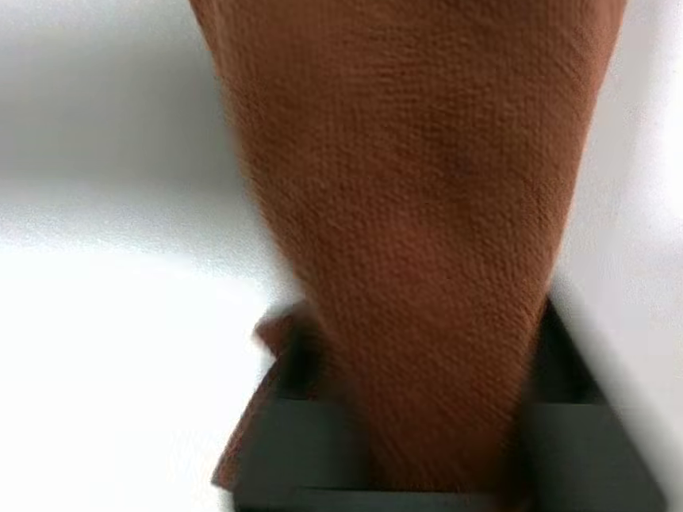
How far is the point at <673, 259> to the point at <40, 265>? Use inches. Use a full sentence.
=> The Euclidean distance from the point at <673, 259> to the point at <40, 265> measures 6.9 inches.
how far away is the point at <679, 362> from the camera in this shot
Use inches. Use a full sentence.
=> The estimated depth of the point at <679, 362> from the camera is 5.7 inches.
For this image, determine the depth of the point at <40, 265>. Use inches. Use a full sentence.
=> The point at <40, 265> is at a depth of 5.7 inches.
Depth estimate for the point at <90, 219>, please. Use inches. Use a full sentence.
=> The point at <90, 219> lies at roughly 5.3 inches from the camera.
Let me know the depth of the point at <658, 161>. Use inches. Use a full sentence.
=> The estimated depth of the point at <658, 161> from the camera is 5.2 inches.
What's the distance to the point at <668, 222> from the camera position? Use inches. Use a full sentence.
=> Along the camera's viewing axis, the point at <668, 222> is 5.3 inches out.
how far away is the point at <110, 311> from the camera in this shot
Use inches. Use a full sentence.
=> From where the picture was taken, the point at <110, 311> is about 5.8 inches away.
